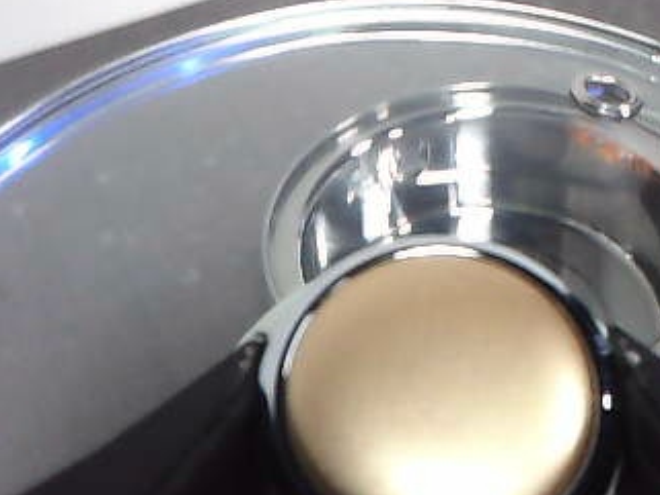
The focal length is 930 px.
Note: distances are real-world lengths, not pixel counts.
**Question:** Between the spot at pixel column 457, row 19 and the spot at pixel column 498, row 413, how far is it? Tell me briefly.
**Answer:** I'd say 14.6 cm.

**Question:** Find the depth of the spot at pixel column 445, row 354. Tell me briefly.
**Answer:** About 10.7 cm from the camera.

**Question:** Estimate the distance between the camera and the spot at pixel column 498, row 413. Tell me briefly.
**Answer:** Somewhere near 10.2 cm.

**Question:** What's the range from the camera to the spot at pixel column 478, row 463? Use a full sentence.
**Answer:** The spot at pixel column 478, row 463 sits about 9.9 cm away.

**Question:** closer one? the spot at pixel column 621, row 391 / the spot at pixel column 457, row 19
Tell me briefly.
**Answer:** Closer: the spot at pixel column 621, row 391

**Question:** how far away is the spot at pixel column 362, row 319 from the camera in this shot
Tell me briefly.
**Answer:** Approximately 11.2 cm.

**Question:** I need to know if the spot at pixel column 566, row 387 is closer than 20 cm to the camera. Yes or no?
**Answer:** yes

**Question:** Taking depth into account, what's the distance between the spot at pixel column 621, row 391 and the spot at pixel column 566, row 387? Tell me briefly.
**Answer:** Approximately 1.0 cm.

